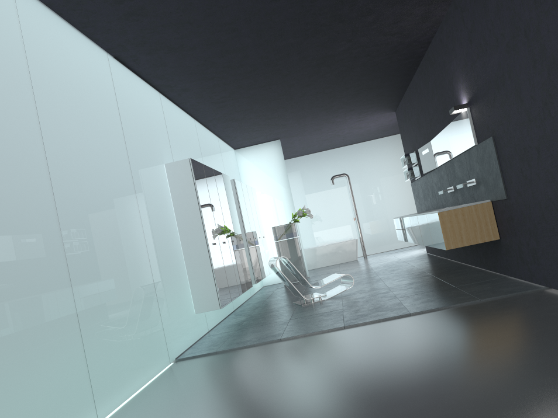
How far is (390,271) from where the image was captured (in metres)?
10.8

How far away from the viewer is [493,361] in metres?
3.68

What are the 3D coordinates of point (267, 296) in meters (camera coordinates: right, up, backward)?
(-0.26, -1.89, -11.13)

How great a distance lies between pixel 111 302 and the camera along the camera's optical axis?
493 cm

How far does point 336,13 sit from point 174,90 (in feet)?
9.62

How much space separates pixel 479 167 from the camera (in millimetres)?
7217

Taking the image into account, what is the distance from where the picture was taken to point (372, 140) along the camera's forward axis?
17460 mm

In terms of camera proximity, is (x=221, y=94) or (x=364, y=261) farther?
(x=364, y=261)

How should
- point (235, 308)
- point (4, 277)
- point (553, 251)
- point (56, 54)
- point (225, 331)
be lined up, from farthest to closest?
point (235, 308), point (225, 331), point (553, 251), point (56, 54), point (4, 277)

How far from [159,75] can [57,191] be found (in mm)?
3476

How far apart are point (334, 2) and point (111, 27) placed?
102 inches

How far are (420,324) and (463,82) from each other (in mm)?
3663

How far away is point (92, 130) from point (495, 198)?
5038 millimetres

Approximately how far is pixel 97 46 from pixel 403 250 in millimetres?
12323

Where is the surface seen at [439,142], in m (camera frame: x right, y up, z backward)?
(2.86, 1.18, -9.23)

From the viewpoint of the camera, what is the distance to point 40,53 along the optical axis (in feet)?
15.3

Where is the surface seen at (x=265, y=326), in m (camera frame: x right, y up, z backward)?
(-0.18, -1.65, -7.23)

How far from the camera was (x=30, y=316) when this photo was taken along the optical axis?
3667 millimetres

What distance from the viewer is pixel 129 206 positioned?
5903 millimetres

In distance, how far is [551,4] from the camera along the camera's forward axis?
171 inches

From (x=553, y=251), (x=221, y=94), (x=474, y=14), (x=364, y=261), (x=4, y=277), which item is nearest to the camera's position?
(x=4, y=277)

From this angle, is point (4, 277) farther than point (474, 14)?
No

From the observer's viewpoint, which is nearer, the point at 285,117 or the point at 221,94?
the point at 221,94
